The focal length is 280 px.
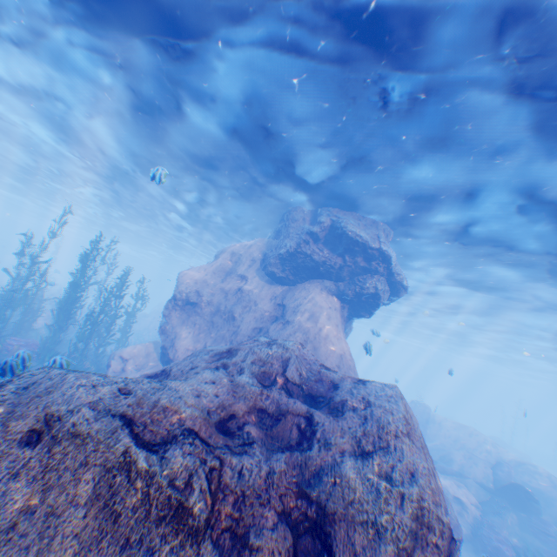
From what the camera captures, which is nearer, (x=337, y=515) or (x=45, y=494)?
(x=45, y=494)

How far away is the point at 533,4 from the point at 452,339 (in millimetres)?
44368

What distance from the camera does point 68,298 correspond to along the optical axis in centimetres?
1481

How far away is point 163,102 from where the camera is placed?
1084 centimetres

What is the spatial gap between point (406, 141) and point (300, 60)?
4.10 m

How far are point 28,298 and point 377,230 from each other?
1779cm

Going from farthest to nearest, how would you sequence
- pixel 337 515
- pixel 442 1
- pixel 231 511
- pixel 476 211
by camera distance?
1. pixel 476 211
2. pixel 442 1
3. pixel 337 515
4. pixel 231 511

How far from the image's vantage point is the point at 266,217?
18.6 m

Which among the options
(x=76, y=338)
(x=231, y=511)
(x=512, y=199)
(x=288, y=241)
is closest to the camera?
(x=231, y=511)

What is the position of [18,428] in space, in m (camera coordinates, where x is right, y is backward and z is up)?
(-2.79, -2.99, -1.61)

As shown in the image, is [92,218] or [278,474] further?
[92,218]

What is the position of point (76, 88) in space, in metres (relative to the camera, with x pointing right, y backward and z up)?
(-8.51, -11.72, 8.00)

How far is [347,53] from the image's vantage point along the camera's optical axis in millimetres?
6941

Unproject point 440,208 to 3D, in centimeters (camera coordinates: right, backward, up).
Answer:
(687, -1178, 296)

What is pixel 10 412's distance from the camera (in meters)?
3.23

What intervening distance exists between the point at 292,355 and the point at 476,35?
26.2 feet

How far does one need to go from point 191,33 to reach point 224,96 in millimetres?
1984

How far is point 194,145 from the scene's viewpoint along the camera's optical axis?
43.0 ft

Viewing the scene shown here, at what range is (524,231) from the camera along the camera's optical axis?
11477mm

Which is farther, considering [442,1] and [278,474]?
[442,1]

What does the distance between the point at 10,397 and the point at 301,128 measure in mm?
10219

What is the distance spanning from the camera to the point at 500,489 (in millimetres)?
15875

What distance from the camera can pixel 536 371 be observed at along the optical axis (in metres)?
44.7
